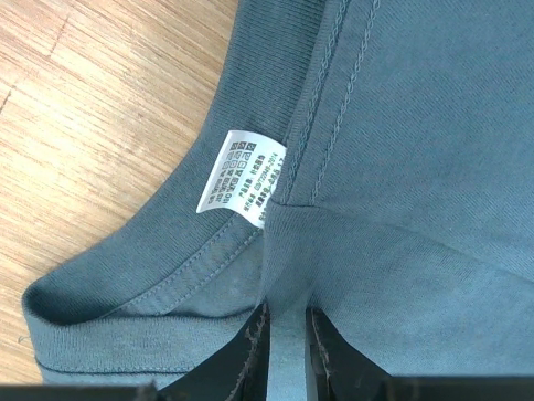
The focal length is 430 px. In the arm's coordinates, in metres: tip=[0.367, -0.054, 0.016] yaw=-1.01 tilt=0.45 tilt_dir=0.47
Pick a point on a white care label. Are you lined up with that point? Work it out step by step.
White care label: at (244, 170)
Spot straight below the gripper: (288, 309)
Gap right in the image ≈ -0.012 m
Gap up in the image ≈ 0.050 m
Image right, in the arm's axes = (cos(yaw), sin(yaw)) = (cos(-1.01), sin(-1.01)) = (0.532, -0.847)
Image up, in the arm's axes = (-sin(yaw), cos(yaw)) = (0.847, 0.532)
Move = gap right × image right + gap up × image up = -0.012 × (0.532, -0.847) + 0.050 × (0.847, 0.532) = (0.036, 0.037) m
Goal = tip + move = (0.367, -0.054) + (0.036, 0.037) = (0.403, -0.017) m
Distance to move = √(0.036² + 0.037²) = 0.052 m
Lined up (within 0.02 m)? 0.052 ≥ 0.02, so no
